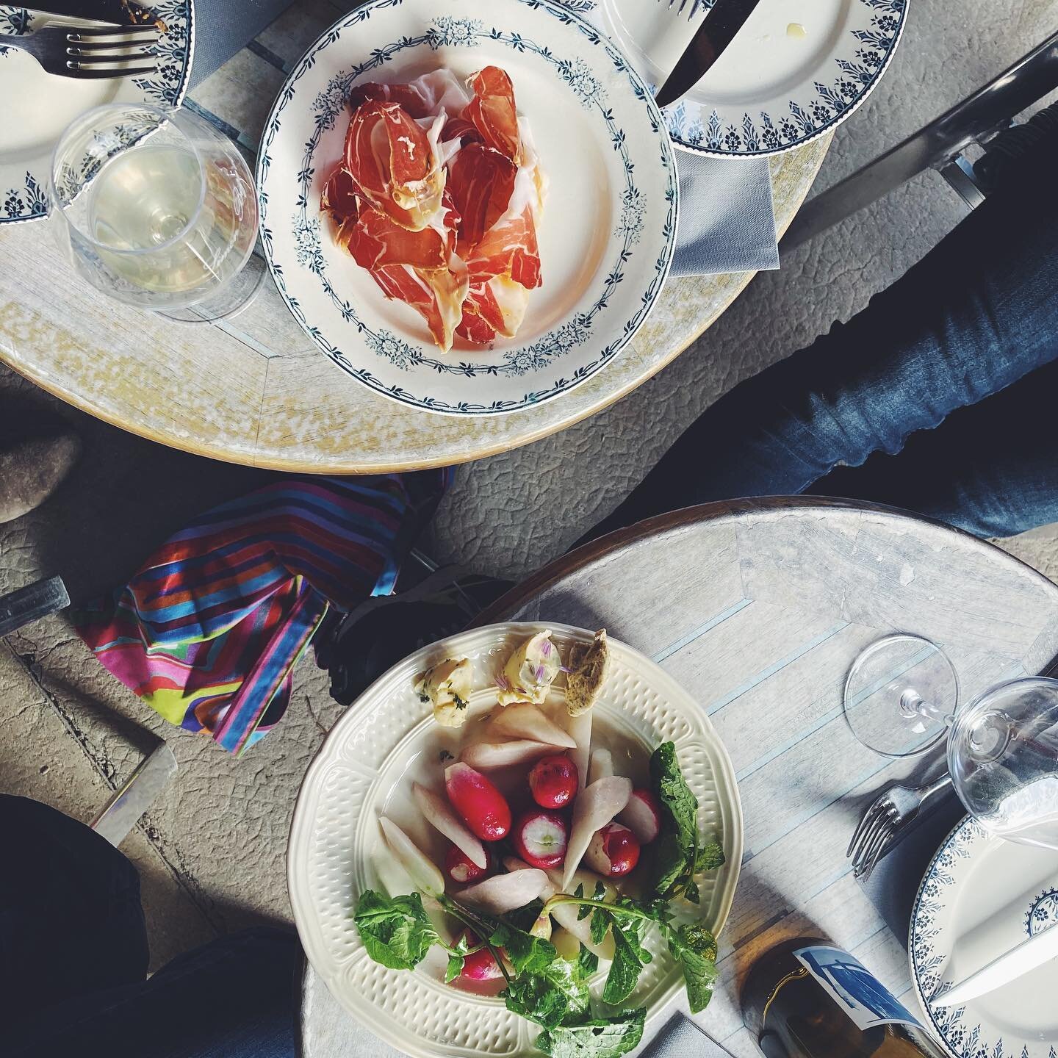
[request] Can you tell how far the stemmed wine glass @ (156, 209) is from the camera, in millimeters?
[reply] ~653 millimeters.
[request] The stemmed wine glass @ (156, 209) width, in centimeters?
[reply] ~9.8 centimeters.
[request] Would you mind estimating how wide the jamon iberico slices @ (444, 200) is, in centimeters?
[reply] ~13.4 centimeters.
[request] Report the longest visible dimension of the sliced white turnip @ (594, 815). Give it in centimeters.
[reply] ~6.4 centimeters.
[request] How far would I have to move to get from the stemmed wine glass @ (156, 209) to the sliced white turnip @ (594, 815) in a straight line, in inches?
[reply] ~15.0 inches.
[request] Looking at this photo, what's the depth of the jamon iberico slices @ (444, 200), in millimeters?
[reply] ~638 millimeters.
